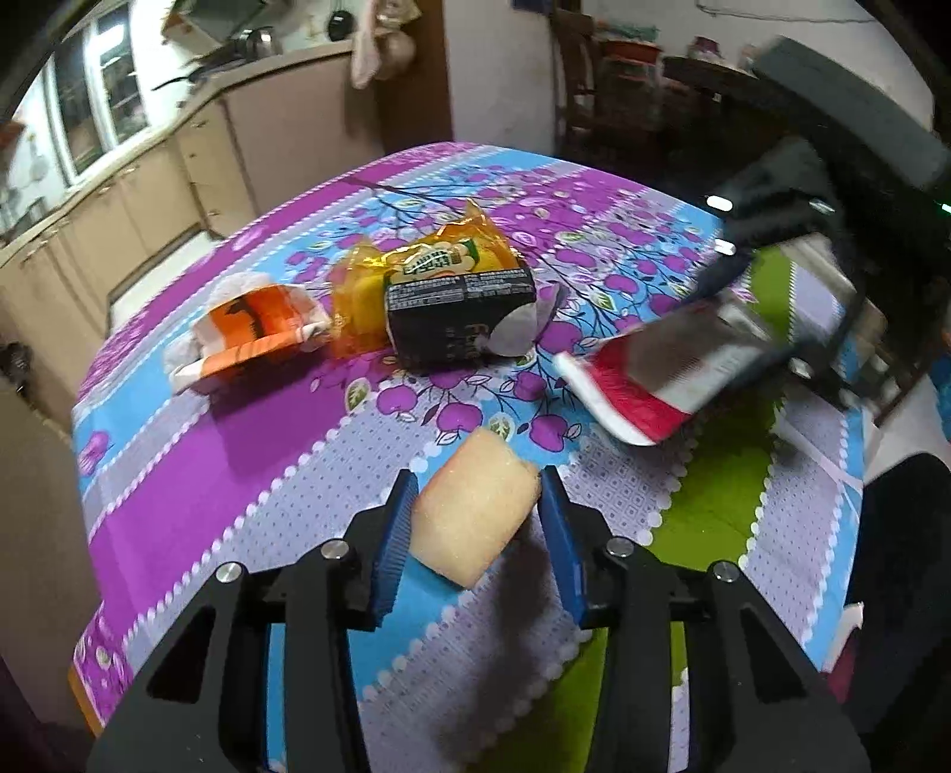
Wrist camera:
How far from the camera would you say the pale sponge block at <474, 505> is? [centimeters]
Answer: Around 10 cm.
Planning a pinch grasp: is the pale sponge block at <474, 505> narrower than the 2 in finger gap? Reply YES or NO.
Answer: YES.
